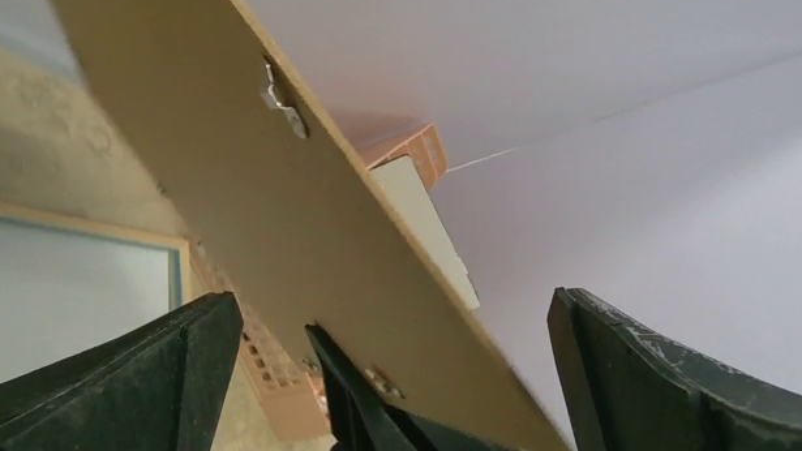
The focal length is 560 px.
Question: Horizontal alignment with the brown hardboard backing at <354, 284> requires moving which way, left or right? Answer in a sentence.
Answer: To bring the tool in line with the brown hardboard backing at <354, 284>, nudge it left.

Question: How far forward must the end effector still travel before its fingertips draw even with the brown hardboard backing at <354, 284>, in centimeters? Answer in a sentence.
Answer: Looking down the gripper's axis, the fingertips are behind the brown hardboard backing at <354, 284> by 3.8 cm.

